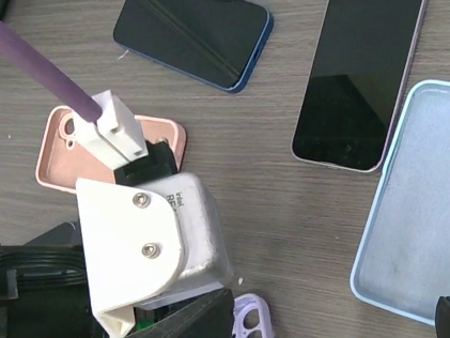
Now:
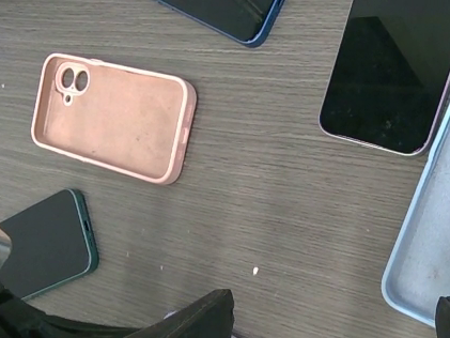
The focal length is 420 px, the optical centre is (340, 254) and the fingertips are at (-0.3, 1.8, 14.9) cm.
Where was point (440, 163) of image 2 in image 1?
[393, 176]
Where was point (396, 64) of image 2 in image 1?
[353, 100]
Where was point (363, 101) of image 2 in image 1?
[327, 131]
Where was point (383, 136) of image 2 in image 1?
[345, 158]
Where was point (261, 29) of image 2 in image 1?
[240, 78]
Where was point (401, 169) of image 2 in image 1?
[362, 184]
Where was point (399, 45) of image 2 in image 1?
[354, 85]
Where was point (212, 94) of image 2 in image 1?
[199, 133]
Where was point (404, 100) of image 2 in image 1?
[361, 128]
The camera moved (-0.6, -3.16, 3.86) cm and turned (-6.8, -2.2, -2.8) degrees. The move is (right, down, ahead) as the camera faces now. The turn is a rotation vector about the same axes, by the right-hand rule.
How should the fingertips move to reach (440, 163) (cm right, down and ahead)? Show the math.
Same point in image 1: (393, 176)
Lens distortion: small
Without the rotation = (393, 176) rotated by (6.8, 2.2, 2.8) degrees = (416, 126)
Shift in y = 126 - 163 = -37 px
Pixels from centre = 126 - 254 = -128 px
Depth = (focal length · move down - pixels from centre · move ahead) / shift = (420 · (-3.16) - (-128) · 3.86) / (-37) = (-1327.2 - (-494.08)) / (-37) = -833.12 / (-37) = 22.5 cm
Right of the camera = (x - centre x) · depth / focal length = (440 - 340) · 22.5 / 420 = 5.4 cm
Down from the camera = (y - centre y) · depth / focal length = (163 - 254) · 22.5 / 420 = -4.9 cm
From the fingertips = (right, down, depth) - fingertips = (5.4, -4.9, 22.5) - (-0.3, 1.8, 14.9) = (5.7, -6.7, 7.6) cm
If I closed now, would that point be between the fingertips? no
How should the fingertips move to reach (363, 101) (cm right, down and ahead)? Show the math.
Same point in image 1: (327, 131)
Lens distortion: small
Without the rotation = (327, 131) rotated by (6.8, 2.2, 2.8) degrees = (350, 75)
Shift in y = 75 - 101 = -26 px
Pixels from centre = 75 - 254 = -179 px
Depth = (focal length · move down - pixels from centre · move ahead) / shift = (420 · (-3.16) - (-179) · 3.86) / (-26) = (-1327.2 - (-690.94)) / (-26) = -636.26 / (-26) = 24.5 cm
Right of the camera = (x - centre x) · depth / focal length = (363 - 340) · 24.5 / 420 = 1.3 cm
Down from the camera = (y - centre y) · depth / focal length = (101 - 254) · 24.5 / 420 = -8.9 cm
From the fingertips = (right, down, depth) - fingertips = (1.3, -8.9, 24.5) - (-0.3, 1.8, 14.9) = (1.6, -10.7, 9.6) cm
If I closed now, would that point be between the fingertips? no
